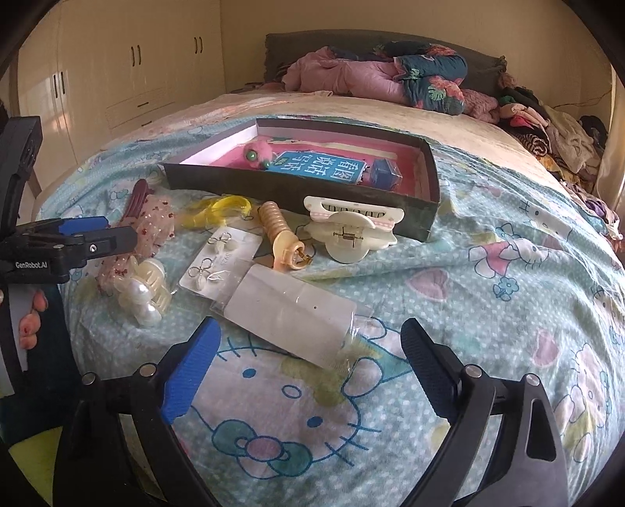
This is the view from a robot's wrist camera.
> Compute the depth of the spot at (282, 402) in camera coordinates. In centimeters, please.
The spot at (282, 402) sits about 10.5 cm away.
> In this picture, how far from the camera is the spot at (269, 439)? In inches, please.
I'd say 3.6 in.
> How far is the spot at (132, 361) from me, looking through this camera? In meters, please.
It's roughly 0.113 m from the lens.
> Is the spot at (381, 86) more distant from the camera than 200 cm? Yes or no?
No.
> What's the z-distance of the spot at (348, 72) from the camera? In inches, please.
Estimated at 38.6 in.
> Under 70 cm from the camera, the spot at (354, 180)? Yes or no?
Yes.
